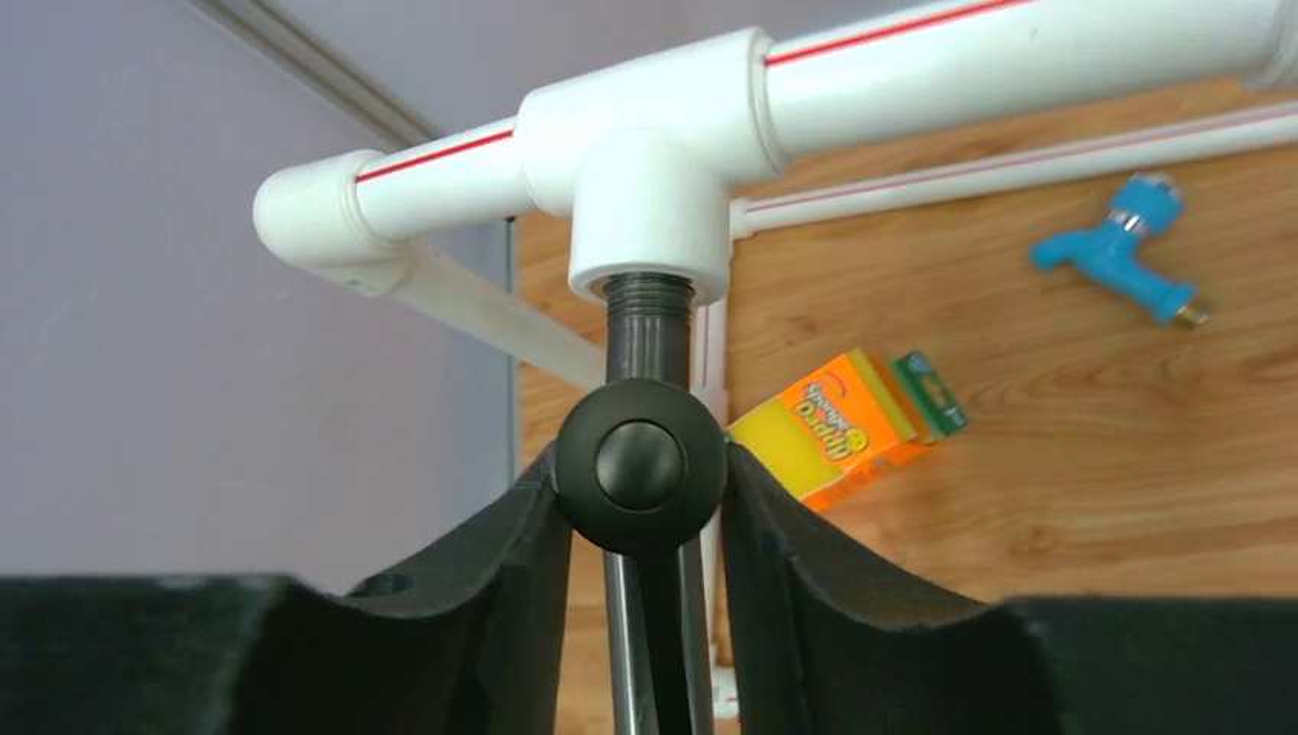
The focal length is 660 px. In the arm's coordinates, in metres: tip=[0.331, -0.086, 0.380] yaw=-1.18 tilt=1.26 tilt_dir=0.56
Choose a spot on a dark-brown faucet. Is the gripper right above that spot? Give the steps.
Dark-brown faucet: pixel (640, 466)
Spot straight below the gripper: (892, 554)
Error right in the image ≈ 0.015 m, after correcting for the viewing angle (in raw pixels, the point is left of the landing spot)
Error up in the image ≈ -0.011 m, after correcting for the viewing angle (in raw pixels, the point is above the landing spot)
Image right, in the arm's axes = (cos(yaw), sin(yaw)) = (cos(-1.18), sin(-1.18)) = (0.381, -0.925)
Image up, in the arm's axes = (-sin(yaw), cos(yaw)) = (0.925, 0.381)
Move = error right × image right + error up × image up = 0.015 × (0.381, -0.925) + (-0.011) × (0.925, 0.381) = (-0.004, -0.018) m
Target = tip + move = (0.331, -0.086) + (-0.004, -0.018) = (0.327, -0.104) m
Distance to move = √((-0.004)² + (-0.018)²) = 0.018 m
Lined up (within 0.02 m)? 0.018 < 0.02, so yes
